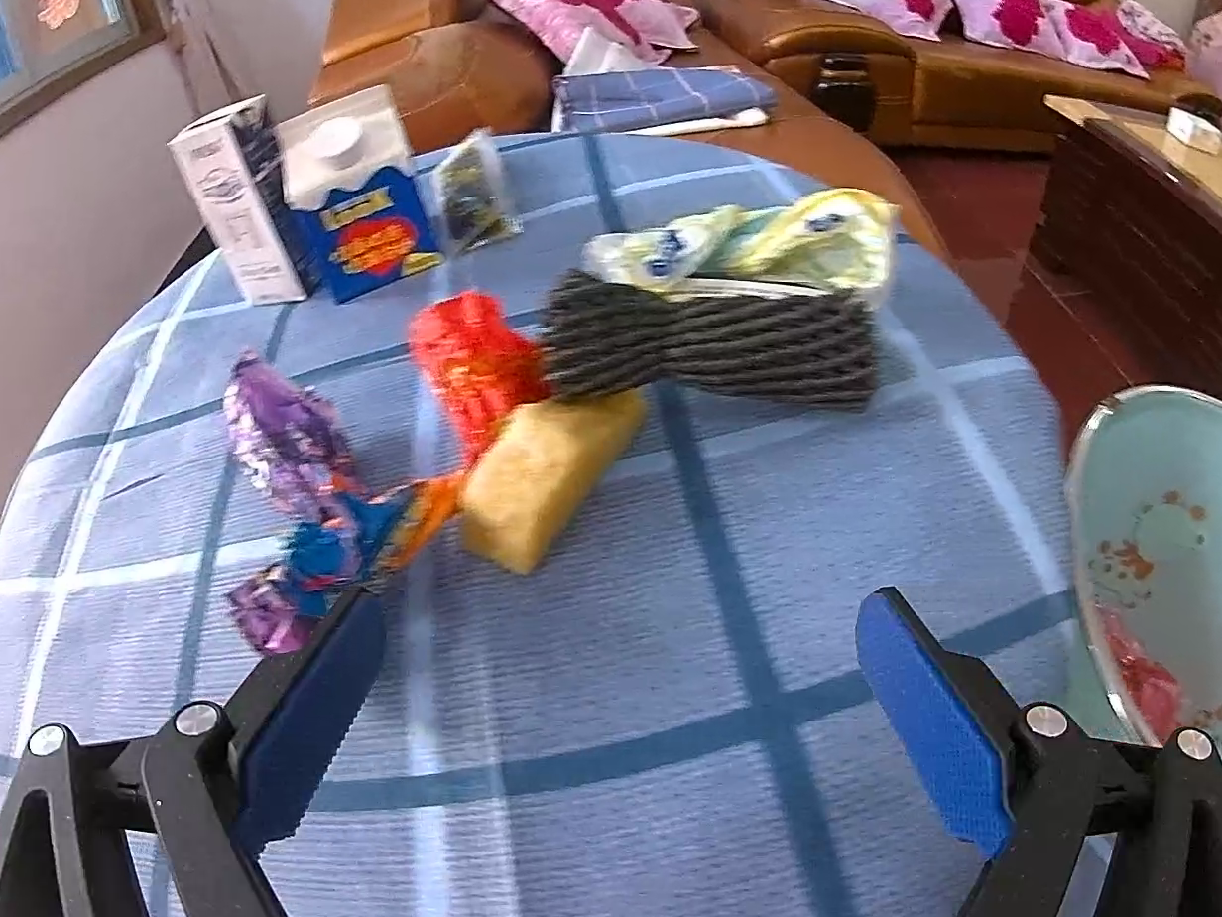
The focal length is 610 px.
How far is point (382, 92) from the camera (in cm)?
29.2
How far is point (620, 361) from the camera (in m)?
0.21
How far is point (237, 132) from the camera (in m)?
0.26
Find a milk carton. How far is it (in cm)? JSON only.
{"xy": [351, 193], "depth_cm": 29.6}
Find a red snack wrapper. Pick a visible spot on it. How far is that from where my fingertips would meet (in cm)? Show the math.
Where the fingertips would meet: at (619, 585), depth ~ 13.1 cm
Red snack wrapper: at (478, 367), depth ~ 21.4 cm
Forward = object depth - fingertip depth = 21.4 - 13.1 = 8.3 cm
Right of the fingertips ~ -5.0 cm
Down from the fingertips ~ -5.6 cm
Straight-line distance = sqrt(forward**2 + right**2 + down**2) = sqrt(8.3**2 + (-5.0)**2 + (-5.6)**2) = 11.2 cm
